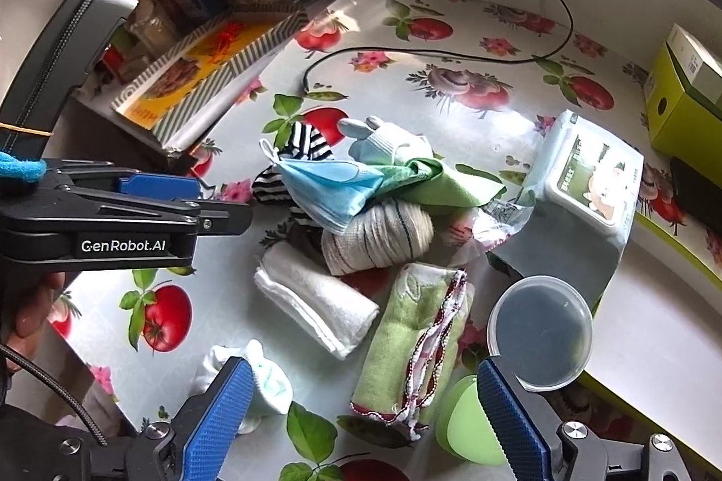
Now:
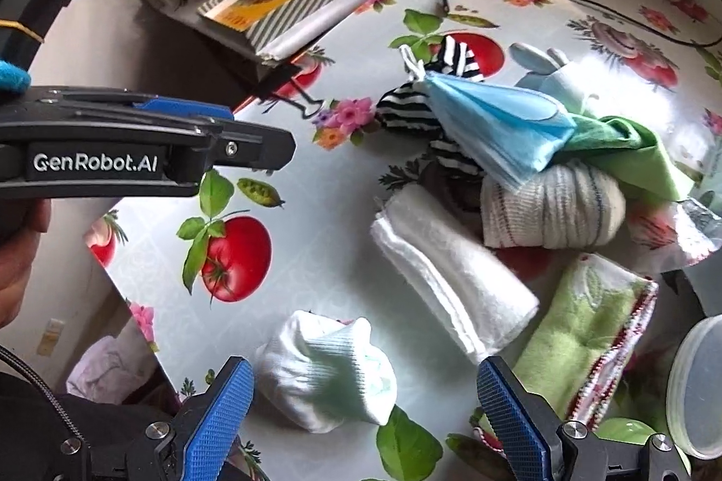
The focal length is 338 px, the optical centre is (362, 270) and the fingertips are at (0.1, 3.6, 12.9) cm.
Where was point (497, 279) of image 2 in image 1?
[342, 296]
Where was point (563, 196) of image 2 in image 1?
[377, 228]
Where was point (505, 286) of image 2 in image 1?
[349, 300]
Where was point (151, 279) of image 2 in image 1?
[103, 344]
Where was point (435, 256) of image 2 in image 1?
[298, 289]
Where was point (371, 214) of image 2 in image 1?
[254, 268]
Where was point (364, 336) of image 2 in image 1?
[260, 354]
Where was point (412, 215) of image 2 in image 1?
[279, 264]
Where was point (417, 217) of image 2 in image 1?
[282, 265]
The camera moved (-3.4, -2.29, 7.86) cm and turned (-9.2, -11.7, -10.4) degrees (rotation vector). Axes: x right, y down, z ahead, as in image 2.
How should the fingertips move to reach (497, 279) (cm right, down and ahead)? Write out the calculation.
In image 1: (342, 296)
Lens distortion: too large to triangulate
Depth: about 16.4 cm
Right of the camera: about 7.0 cm
Down from the camera: about 0.5 cm
Offset = (right, down, depth) - fingertips = (7.0, 0.5, 16.4) - (0.1, 3.6, 12.9) = (6.9, -3.1, 3.5) cm
Between the fingers? no
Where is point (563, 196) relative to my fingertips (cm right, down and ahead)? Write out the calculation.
In image 1: (377, 228)
Lens distortion: too large to triangulate
Depth: about 14.3 cm
Right of the camera: about 10.0 cm
Down from the camera: about -3.6 cm
Offset = (right, down, depth) - fingertips = (10.0, -3.6, 14.3) - (0.1, 3.6, 12.9) = (9.9, -7.2, 1.4) cm
Between the fingers? no
